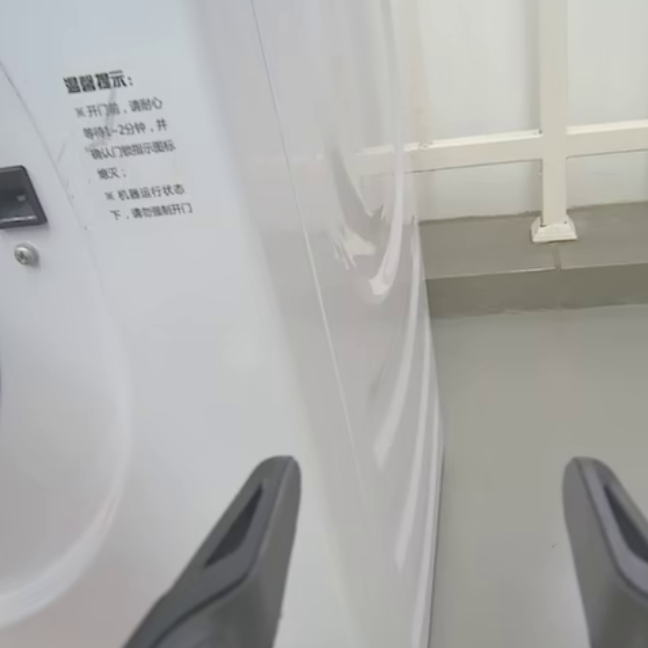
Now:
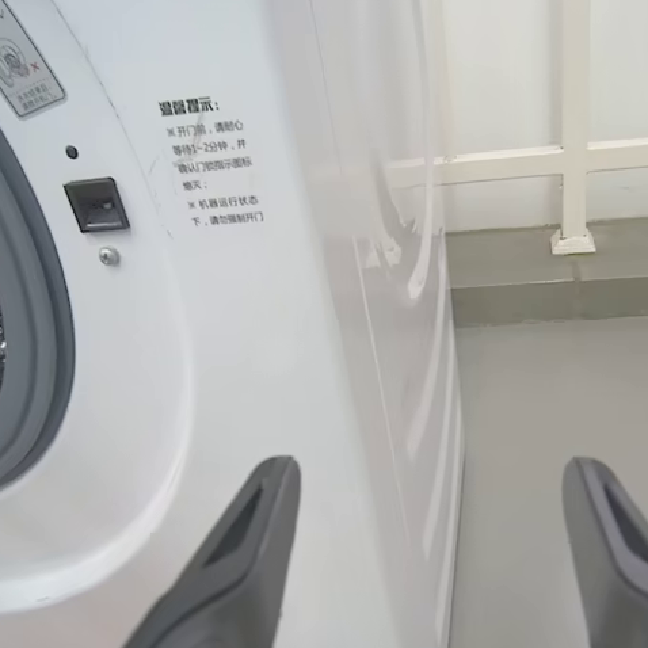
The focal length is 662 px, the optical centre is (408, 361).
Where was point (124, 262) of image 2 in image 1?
[42, 261]
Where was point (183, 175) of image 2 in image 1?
[98, 162]
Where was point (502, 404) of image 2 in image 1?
[482, 398]
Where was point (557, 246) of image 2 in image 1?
[538, 233]
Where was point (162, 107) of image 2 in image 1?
[68, 84]
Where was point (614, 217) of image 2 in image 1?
[595, 203]
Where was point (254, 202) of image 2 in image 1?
[180, 192]
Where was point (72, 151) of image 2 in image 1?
out of view
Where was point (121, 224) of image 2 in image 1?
[36, 218]
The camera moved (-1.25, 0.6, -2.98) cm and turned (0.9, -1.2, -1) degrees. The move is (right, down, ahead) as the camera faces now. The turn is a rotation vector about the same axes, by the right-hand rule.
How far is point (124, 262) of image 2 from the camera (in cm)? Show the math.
Match in image 1: (42, 261)
Lens distortion: small
Corrected for the turn = (42, 261) rotated by (-0.9, 1.2, 1) degrees = (62, 267)
Parallax in x = 62 - 124 = -62 px
Pixels from centre = 62 - 408 = -346 px
Depth = (focal length * move right - pixels from centre * move ahead) / parallax = (662 * (-1.25) - (-346) * (-2.98)) / (-62) = (-827.5 - 1031.08) / (-62) = -1858.58 / (-62) = 30.0 cm
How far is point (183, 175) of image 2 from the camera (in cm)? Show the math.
Match in image 1: (98, 162)
Lens distortion: small
Corrected for the turn = (98, 162) rotated by (-0.9, 1.2, 1) degrees = (119, 170)
Parallax in x = 119 - 183 = -64 px
Pixels from centre = 119 - 408 = -289 px
Depth = (focal length * move right - pixels from centre * move ahead) / parallax = (662 * (-1.25) - (-289) * (-2.98)) / (-64) = (-827.5 - 861.22) / (-64) = -1688.72 / (-64) = 26.4 cm
